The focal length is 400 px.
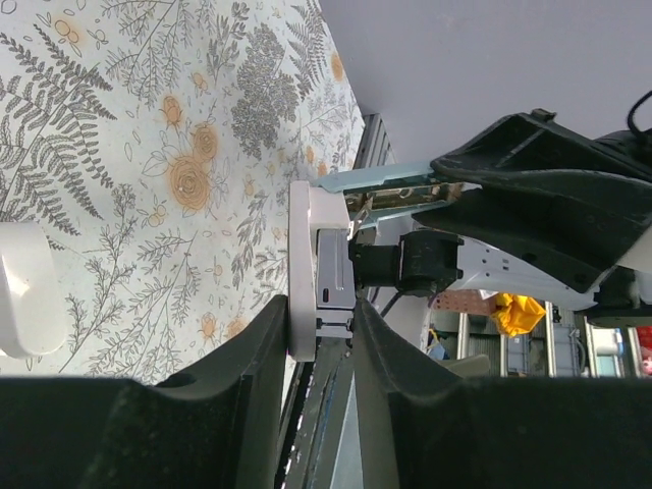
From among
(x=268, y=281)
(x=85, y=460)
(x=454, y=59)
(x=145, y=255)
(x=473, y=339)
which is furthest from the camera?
(x=473, y=339)

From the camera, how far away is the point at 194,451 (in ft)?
0.17

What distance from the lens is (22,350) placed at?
0.17 meters

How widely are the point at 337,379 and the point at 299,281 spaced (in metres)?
0.44

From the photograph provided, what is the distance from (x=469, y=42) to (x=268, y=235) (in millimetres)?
459

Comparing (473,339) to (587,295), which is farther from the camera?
(473,339)

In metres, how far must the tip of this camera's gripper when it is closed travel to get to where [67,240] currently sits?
0.17

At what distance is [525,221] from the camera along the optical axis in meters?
0.26

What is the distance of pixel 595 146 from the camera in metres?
0.24

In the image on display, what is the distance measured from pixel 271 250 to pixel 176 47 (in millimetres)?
202

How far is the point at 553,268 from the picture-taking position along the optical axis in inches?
9.94

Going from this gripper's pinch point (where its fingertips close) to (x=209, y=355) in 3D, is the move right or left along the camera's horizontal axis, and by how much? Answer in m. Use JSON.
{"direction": "left", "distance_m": 0.023}

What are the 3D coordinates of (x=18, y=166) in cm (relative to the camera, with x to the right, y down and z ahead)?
(-16.3, -4.4, 20.6)

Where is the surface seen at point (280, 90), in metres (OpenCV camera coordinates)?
(-0.053, -0.178, 0.441)

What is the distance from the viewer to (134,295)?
10.54 inches

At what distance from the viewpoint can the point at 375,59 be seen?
0.66 m

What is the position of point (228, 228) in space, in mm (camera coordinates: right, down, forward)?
(-89, -19, 356)

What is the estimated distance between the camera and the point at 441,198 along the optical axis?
0.24 m

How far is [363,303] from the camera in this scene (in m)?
0.13

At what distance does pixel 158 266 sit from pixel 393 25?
53.1 cm

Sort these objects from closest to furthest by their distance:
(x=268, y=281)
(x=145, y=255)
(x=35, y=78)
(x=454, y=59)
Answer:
(x=35, y=78) < (x=145, y=255) < (x=268, y=281) < (x=454, y=59)

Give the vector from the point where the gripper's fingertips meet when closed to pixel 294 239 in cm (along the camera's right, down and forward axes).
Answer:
(-0.9, -2.2, 0.5)

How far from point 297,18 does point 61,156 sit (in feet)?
1.19

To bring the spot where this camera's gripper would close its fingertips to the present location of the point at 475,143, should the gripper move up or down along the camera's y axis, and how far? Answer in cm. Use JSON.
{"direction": "up", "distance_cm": 8.5}

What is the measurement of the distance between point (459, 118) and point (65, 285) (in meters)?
0.69

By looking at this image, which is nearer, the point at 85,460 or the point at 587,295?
the point at 85,460

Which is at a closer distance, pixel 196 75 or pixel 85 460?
pixel 85 460
